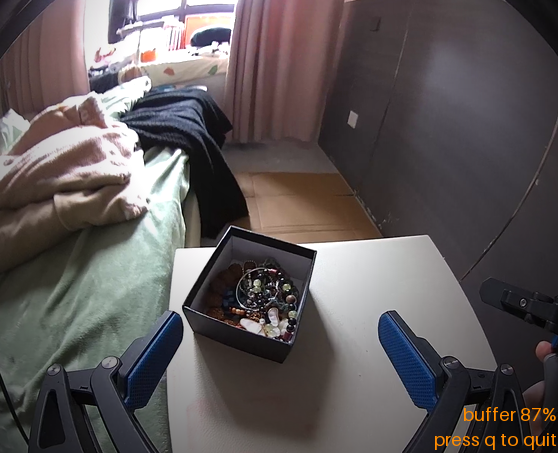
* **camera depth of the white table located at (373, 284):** 300 mm
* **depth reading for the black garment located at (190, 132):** 582 mm
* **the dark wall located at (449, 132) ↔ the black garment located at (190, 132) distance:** 831 mm
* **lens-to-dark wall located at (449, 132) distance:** 605 mm
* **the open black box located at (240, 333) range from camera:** 185 mm
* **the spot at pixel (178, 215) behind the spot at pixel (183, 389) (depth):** 240 mm
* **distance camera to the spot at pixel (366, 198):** 1164 mm
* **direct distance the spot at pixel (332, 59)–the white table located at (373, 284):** 1519 mm
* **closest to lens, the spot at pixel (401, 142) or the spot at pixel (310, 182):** The spot at pixel (401, 142)
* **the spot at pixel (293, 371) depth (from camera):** 206 mm
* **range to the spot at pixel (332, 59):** 1221 mm
